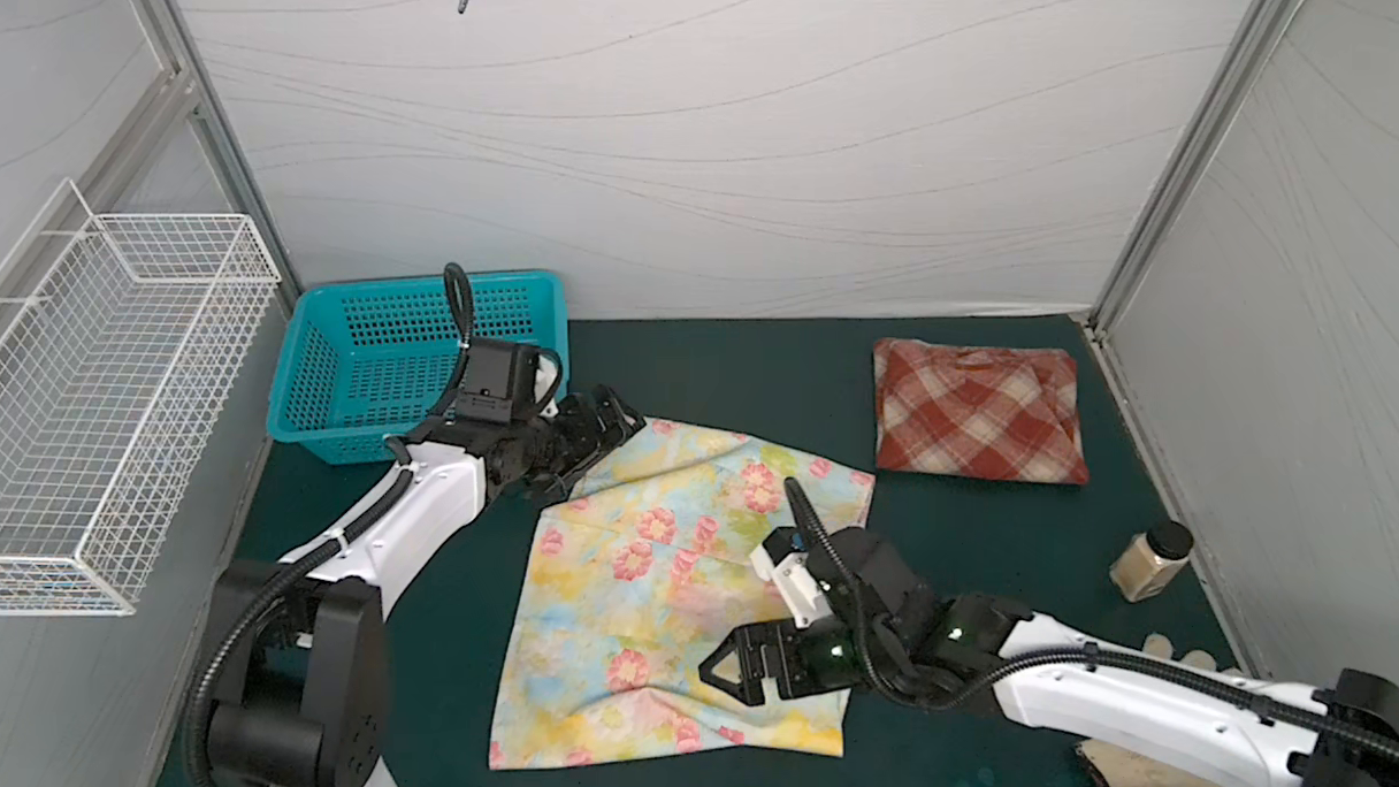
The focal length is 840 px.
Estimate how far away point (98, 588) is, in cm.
57.6
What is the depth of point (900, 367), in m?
1.128
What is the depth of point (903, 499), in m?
1.047
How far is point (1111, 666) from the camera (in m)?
0.538
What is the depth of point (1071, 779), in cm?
83.5
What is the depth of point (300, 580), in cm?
49.1
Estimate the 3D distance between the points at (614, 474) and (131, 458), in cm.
55.8
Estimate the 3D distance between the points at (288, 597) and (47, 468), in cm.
35.2
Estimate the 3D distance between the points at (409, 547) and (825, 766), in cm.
50.8
